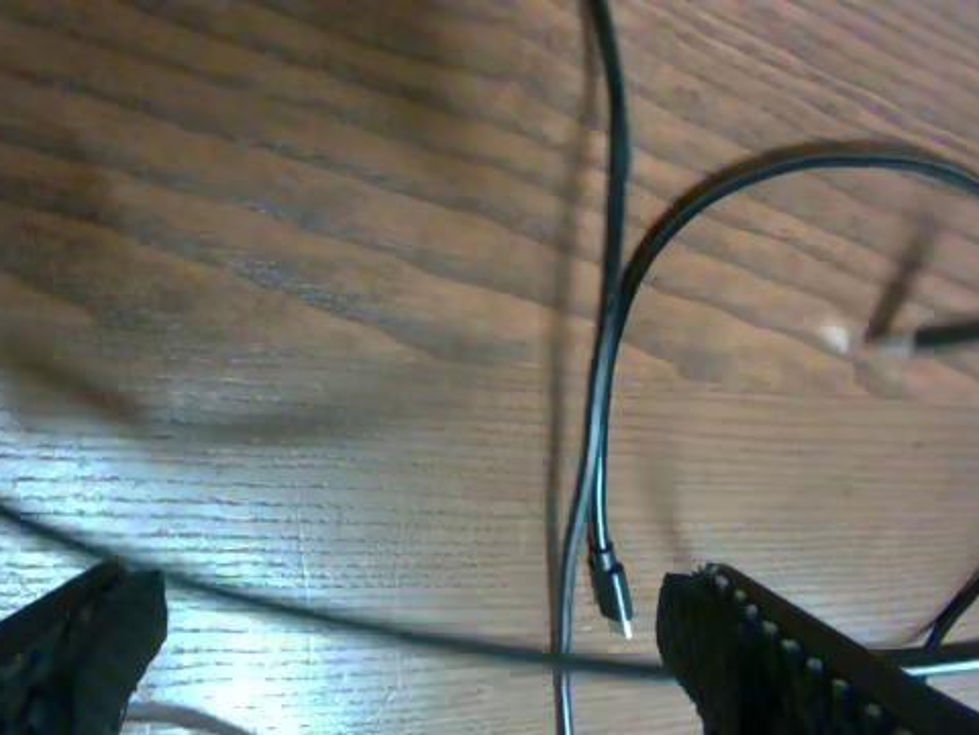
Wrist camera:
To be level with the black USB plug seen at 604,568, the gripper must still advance 0.09 m.
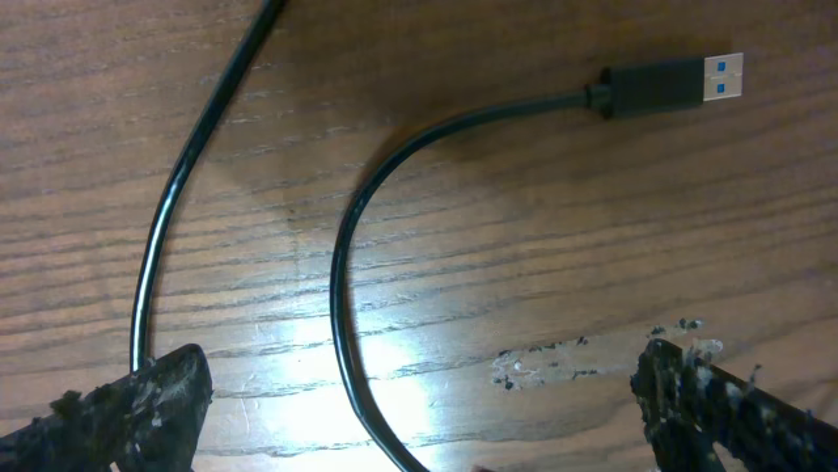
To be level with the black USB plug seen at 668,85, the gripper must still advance 0.06 m.
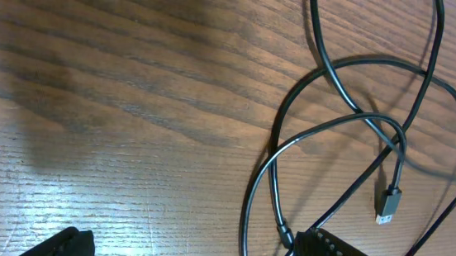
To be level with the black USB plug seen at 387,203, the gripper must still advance 0.13 m.
